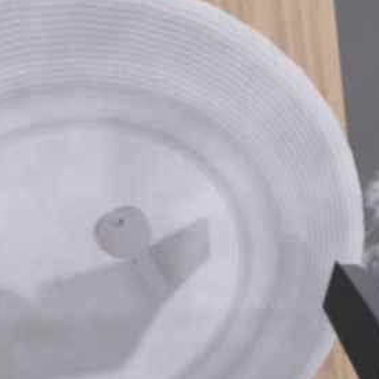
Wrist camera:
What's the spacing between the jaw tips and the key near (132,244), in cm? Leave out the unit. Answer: 3.4
